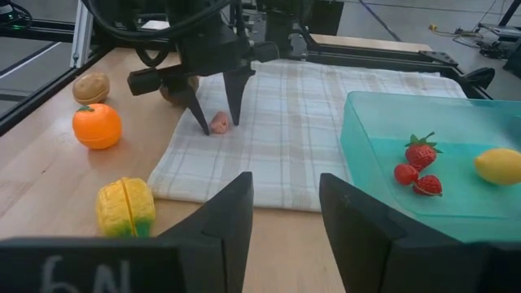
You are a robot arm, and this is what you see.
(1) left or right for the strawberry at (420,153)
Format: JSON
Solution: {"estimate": "right"}
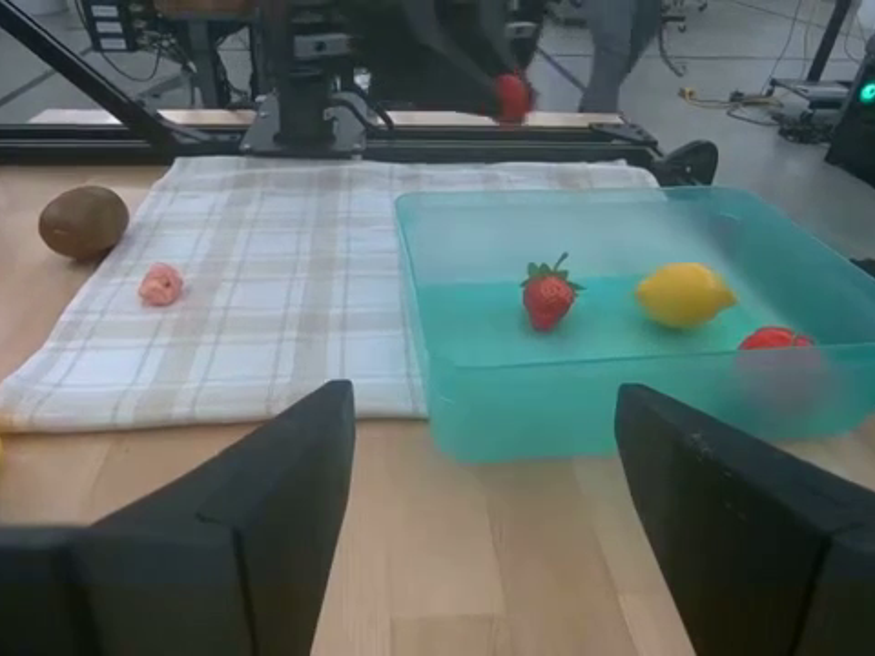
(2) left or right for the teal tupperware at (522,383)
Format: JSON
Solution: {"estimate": "right"}
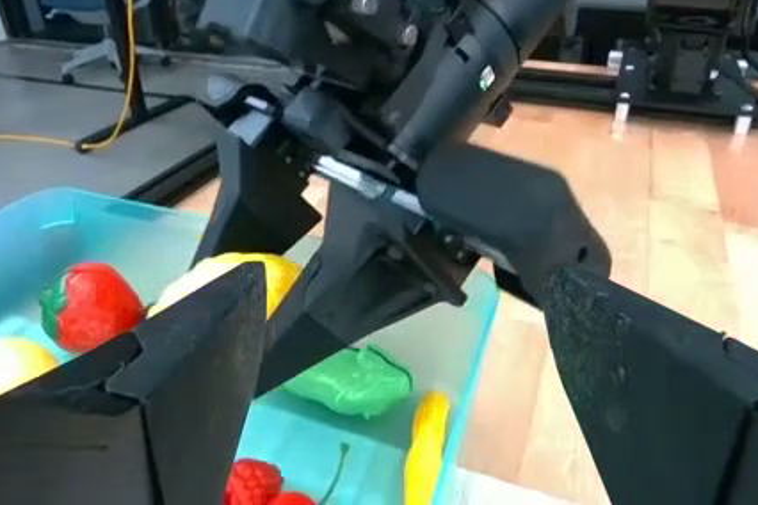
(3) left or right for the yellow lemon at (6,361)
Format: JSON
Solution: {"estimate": "left"}
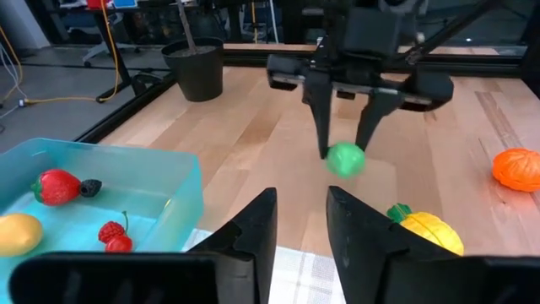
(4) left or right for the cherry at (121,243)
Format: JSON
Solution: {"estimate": "left"}
